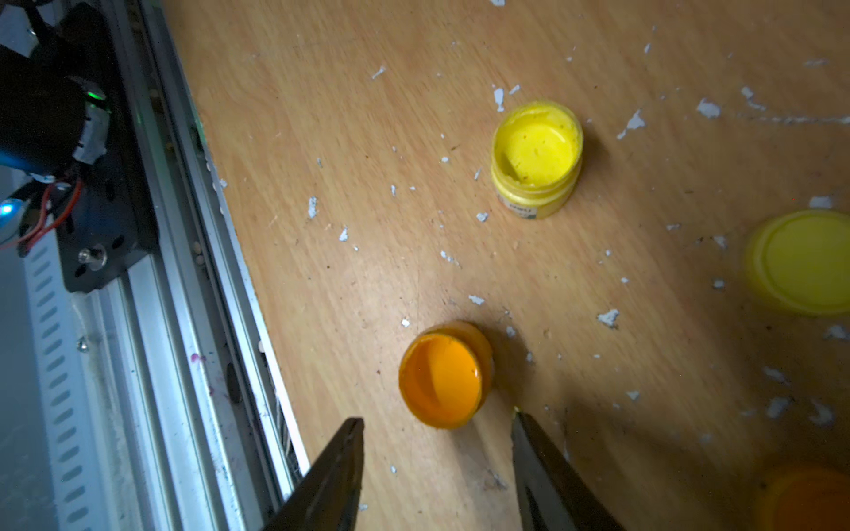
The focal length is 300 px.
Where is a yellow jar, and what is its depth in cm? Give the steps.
Position in the image: (535, 159)
Edges: (492, 156), (581, 164)
Span in the image = √((581 - 492)² + (164 - 156)²) = 89 px
True span ≈ 3.0 cm
Depth = focal length · true span / span in the image = 300 · 3.0 / 89 = 10.1 cm
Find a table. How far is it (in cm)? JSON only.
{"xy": [368, 138], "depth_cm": 16.0}
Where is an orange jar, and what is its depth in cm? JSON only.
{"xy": [442, 375], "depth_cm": 10.5}
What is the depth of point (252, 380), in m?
0.18
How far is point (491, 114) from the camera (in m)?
0.14
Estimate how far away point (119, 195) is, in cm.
18.9
